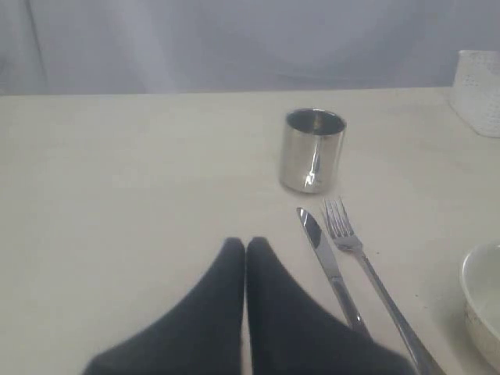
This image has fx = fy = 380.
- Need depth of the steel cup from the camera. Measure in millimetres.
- Around 412 mm.
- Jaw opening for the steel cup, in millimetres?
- My estimate is 66 mm.
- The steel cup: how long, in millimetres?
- It measures roughly 100 mm.
